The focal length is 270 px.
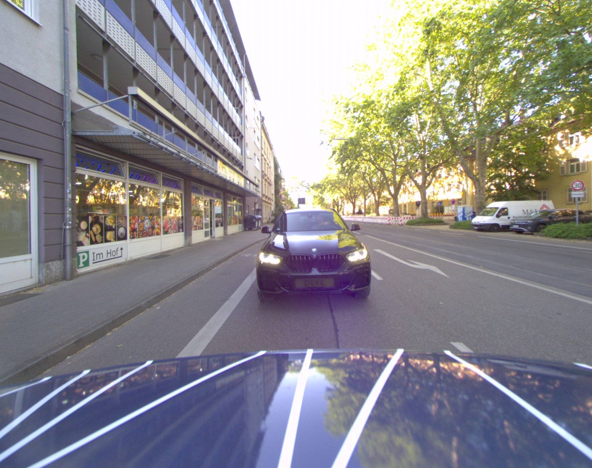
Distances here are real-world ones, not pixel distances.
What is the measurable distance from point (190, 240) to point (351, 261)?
1016 cm

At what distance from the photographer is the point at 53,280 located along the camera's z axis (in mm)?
5765

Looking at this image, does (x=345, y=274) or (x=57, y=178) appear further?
(x=57, y=178)

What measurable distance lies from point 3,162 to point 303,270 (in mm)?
5465

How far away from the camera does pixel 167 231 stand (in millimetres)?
10662

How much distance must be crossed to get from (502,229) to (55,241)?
24506mm

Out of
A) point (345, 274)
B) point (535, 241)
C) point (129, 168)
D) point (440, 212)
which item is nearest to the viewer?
point (345, 274)

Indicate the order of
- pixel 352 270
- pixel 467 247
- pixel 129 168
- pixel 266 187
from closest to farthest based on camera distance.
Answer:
pixel 352 270, pixel 129 168, pixel 467 247, pixel 266 187

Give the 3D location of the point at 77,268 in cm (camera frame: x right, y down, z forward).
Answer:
(-499, 78, 652)

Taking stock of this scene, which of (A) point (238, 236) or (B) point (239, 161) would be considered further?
(B) point (239, 161)

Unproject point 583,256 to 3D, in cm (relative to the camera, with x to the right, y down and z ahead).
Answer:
(996, 78, 874)

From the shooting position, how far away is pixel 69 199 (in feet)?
19.9

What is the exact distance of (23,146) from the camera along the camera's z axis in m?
5.04

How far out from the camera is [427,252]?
34.2 ft

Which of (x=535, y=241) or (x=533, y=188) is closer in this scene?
(x=535, y=241)

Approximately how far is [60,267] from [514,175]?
123 feet

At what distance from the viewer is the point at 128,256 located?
8.34 m

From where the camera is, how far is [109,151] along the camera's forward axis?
691 cm

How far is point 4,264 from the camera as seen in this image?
5.00 metres

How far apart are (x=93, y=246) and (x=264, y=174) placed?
33181 mm

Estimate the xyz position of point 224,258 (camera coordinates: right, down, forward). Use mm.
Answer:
(-2582, 871, 10128)

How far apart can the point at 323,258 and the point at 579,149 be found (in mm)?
35476

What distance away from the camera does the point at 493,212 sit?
68.7 ft
